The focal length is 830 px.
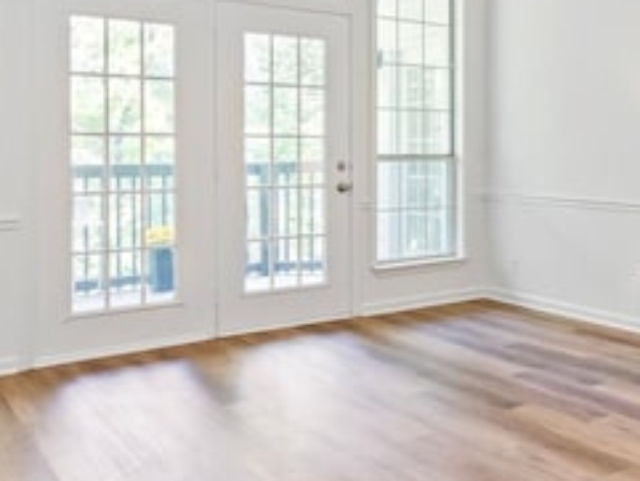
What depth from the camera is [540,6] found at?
544 centimetres

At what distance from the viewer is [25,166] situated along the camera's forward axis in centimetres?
462

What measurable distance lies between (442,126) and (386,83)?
0.58 m

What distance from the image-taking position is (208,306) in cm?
519

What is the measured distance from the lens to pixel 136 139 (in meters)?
4.89

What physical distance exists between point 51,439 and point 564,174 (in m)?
3.35

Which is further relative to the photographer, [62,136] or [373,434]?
[62,136]

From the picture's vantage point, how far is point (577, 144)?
5236 mm

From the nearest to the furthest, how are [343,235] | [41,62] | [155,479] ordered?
[155,479] < [41,62] < [343,235]

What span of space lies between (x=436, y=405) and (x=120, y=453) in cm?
126

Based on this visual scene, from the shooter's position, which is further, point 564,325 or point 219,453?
point 564,325

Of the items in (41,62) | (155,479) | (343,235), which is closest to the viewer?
(155,479)

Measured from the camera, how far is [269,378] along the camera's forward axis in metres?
4.32

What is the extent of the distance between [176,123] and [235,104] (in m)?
0.36

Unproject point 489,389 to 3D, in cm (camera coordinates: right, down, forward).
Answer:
(81, 69, 392)

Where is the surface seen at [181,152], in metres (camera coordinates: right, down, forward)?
(-0.75, -0.51, 4.99)

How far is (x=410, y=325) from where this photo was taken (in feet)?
17.5

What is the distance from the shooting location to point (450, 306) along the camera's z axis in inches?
231

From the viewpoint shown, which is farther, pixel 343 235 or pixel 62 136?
pixel 343 235

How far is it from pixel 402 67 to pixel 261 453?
3.23 metres

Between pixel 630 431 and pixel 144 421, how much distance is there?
6.58 ft

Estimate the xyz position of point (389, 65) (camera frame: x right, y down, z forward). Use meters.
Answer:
(0.48, -1.21, 5.71)

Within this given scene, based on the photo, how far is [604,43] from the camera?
494cm
